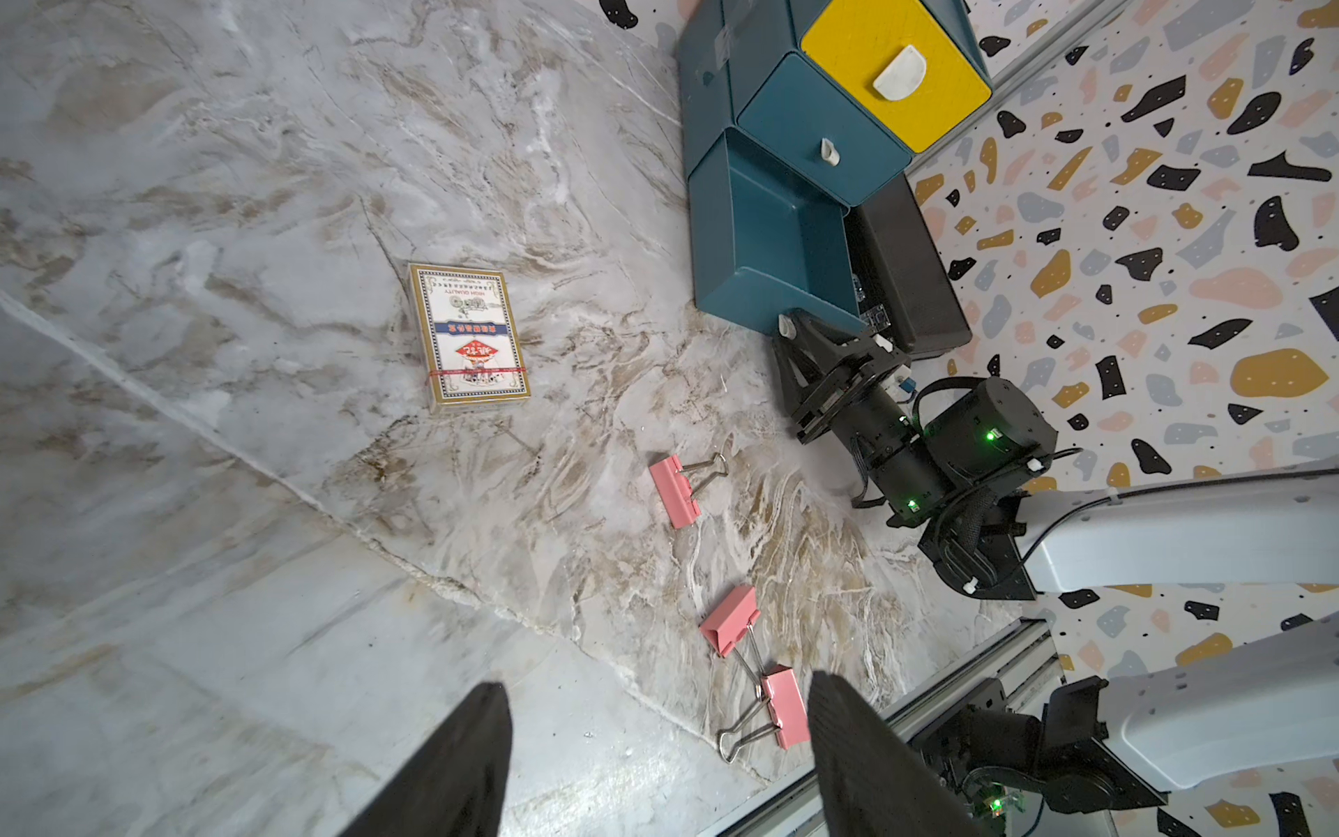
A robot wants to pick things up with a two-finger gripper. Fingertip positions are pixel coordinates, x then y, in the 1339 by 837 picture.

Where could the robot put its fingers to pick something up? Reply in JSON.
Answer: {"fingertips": [[666, 435], [683, 551]]}

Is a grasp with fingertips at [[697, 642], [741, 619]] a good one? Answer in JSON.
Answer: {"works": false, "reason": "finger_hits_object"}

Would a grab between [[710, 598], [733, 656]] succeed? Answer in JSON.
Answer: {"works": true}

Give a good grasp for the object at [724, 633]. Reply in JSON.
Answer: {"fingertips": [[713, 589], [743, 653]]}

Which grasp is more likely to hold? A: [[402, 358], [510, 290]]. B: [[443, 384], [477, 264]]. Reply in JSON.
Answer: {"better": "A", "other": "finger_hits_object"}

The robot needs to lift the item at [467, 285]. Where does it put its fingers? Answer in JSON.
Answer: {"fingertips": [[398, 345], [525, 342]]}

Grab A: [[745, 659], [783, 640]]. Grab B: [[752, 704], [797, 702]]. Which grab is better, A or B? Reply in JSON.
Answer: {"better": "B", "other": "misses"}

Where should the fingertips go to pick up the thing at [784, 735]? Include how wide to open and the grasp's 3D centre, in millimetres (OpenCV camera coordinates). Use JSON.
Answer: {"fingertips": [[746, 697], [797, 670]], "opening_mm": 61, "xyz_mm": [88, 183, 371]}

